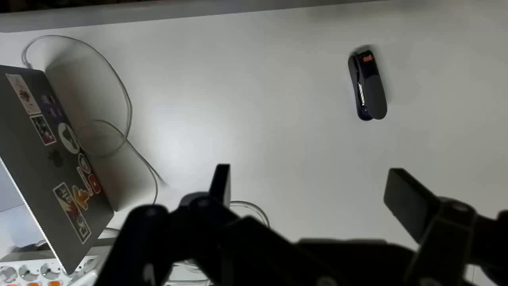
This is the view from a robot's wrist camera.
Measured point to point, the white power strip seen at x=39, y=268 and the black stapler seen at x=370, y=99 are 0.716 m apart.
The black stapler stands 0.050 m high.
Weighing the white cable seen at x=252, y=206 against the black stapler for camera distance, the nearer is the black stapler.
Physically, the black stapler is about 0.122 m in length.
